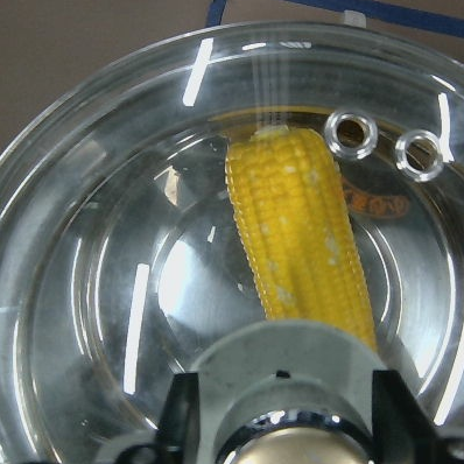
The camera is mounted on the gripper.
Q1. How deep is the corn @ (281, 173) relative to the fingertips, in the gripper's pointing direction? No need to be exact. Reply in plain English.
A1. Along the tool axis, the corn @ (281, 173) sits beyond the tool tip by 71 mm.

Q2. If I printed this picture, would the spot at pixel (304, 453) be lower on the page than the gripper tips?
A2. Yes.

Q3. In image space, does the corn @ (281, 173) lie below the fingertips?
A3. No.

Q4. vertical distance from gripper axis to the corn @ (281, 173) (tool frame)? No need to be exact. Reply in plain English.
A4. Seen from the wrist camera, the corn @ (281, 173) sits off the gripper axis vertically, at 66 mm up.

